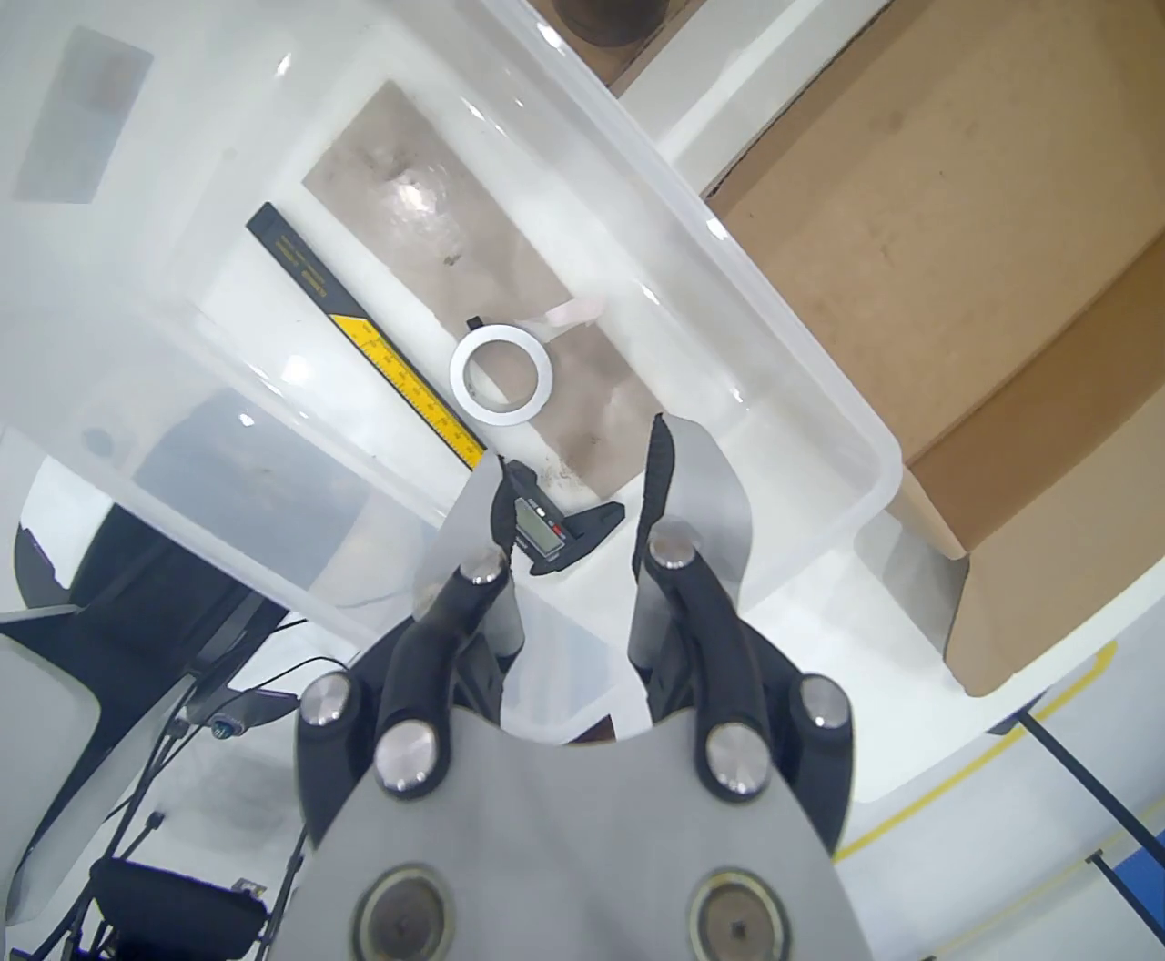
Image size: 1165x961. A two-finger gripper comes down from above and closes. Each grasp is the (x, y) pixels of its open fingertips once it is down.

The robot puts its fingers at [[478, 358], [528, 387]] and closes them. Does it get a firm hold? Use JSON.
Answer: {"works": false, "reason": "too_narrow"}

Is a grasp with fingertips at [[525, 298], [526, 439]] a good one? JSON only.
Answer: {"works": true}

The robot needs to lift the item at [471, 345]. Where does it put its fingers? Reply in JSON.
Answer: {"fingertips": [[438, 339], [564, 405]]}

